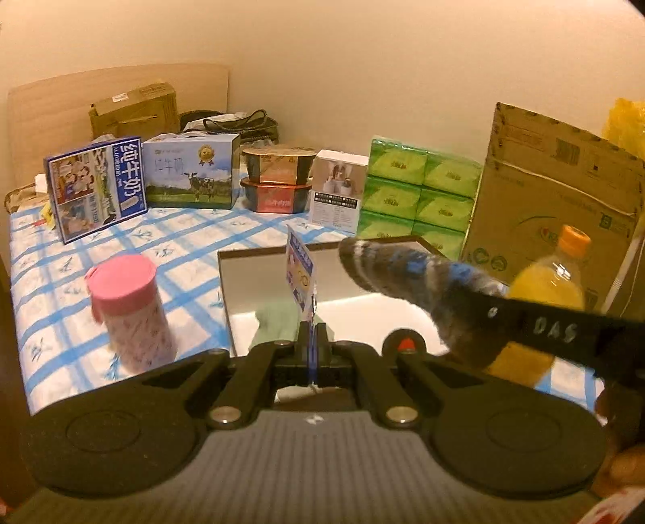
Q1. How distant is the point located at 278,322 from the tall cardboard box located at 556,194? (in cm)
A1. ~59.7 centimetres.

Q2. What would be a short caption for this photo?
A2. Gripper over a cluttered bed

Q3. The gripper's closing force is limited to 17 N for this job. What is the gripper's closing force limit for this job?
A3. 17 N

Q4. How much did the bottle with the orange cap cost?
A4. Can't tell from the photo

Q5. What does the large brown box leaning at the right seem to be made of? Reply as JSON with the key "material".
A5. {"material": "cardboard"}

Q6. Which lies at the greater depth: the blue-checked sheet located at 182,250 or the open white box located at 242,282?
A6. The blue-checked sheet.

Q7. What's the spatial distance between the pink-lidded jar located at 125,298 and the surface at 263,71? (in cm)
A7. ~160.4 centimetres.

